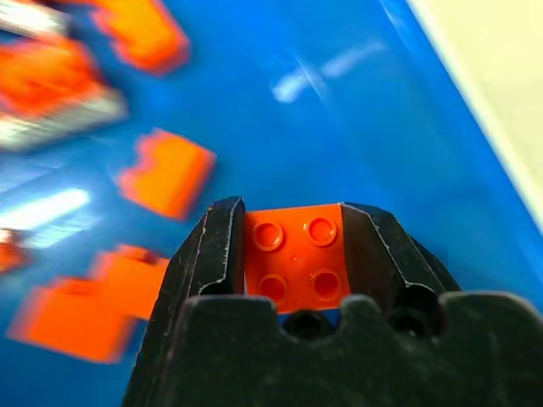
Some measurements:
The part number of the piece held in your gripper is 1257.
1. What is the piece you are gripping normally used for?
Building toy models
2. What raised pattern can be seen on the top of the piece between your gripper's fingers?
It has four round studs arranged in a two-by-two grid.
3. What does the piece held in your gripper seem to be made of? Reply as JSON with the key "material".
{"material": "plastic"}
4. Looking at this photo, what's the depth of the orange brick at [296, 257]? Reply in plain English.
Roughly 0.102 m from the viewpoint.
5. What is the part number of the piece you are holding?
The part number of the piece I am holding is 1257.
